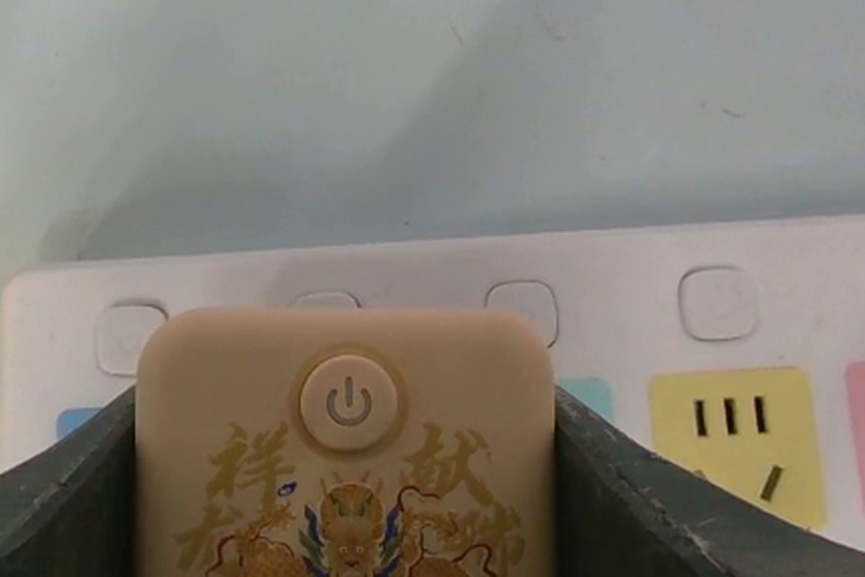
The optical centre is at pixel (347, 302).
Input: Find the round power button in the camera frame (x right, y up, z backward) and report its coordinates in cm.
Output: [0.0, -1.3, -11.4]
